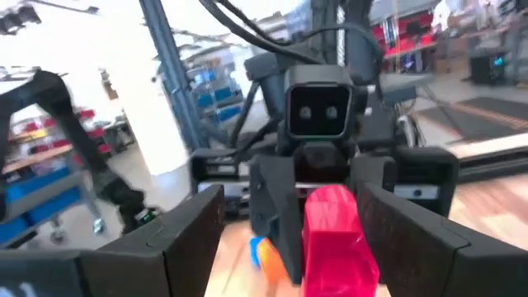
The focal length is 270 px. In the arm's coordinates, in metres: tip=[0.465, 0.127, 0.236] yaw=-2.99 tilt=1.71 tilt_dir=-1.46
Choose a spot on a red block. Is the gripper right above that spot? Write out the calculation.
Red block: pixel (337, 235)
Where the gripper would land: (308, 248)
Offset right in the image ≈ 0.013 m
Offset up in the image ≈ -0.006 m (as if seen from straight overhead; perspective puts the point's pixel above the landing spot)
Image right, in the arm's axes = (cos(yaw), sin(yaw)) = (cos(-2.99), sin(-2.99)) = (-0.989, -0.151)
Image up, in the arm's axes = (-sin(yaw), cos(yaw)) = (0.151, -0.989)
Move = offset right × image right + offset up × image up = 0.013 × (-0.989, -0.151) + (-0.006) × (0.151, -0.989) = (-0.014, 0.004) m
Goal = tip + move = (0.465, 0.127) + (-0.014, 0.004) = (0.451, 0.131) m
Length of the move = √((-0.014)² + 0.004²) = 0.015 m
Lined up (within 0.02 m)? 0.015 < 0.02, so yes
